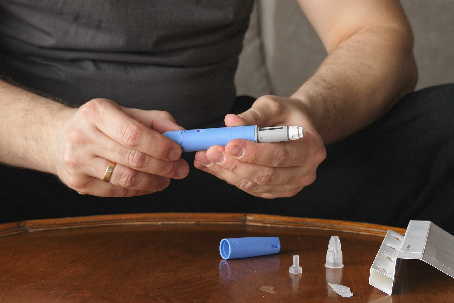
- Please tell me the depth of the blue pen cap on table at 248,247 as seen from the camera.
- 52.8 cm
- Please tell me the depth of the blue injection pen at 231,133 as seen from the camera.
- 53.4 cm
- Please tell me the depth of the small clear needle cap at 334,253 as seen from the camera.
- 51.1 cm
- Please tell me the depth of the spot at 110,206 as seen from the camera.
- 76.9 cm
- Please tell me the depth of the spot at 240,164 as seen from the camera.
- 54.3 cm
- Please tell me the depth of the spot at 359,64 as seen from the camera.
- 76.5 cm
